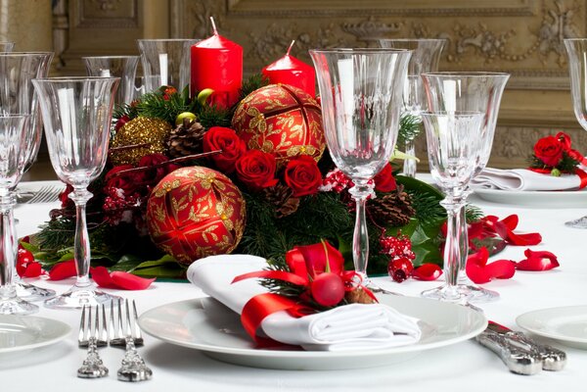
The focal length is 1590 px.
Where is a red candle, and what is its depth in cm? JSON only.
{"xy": [217, 69], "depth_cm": 171.6}
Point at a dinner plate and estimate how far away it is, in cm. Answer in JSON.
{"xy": [242, 351], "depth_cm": 119.3}
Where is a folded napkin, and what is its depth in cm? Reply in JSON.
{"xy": [311, 325], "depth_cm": 119.8}
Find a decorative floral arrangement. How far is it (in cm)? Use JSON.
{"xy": [236, 189], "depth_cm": 156.7}
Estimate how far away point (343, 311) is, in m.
1.219
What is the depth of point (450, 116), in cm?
138.7
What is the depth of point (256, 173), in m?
1.581
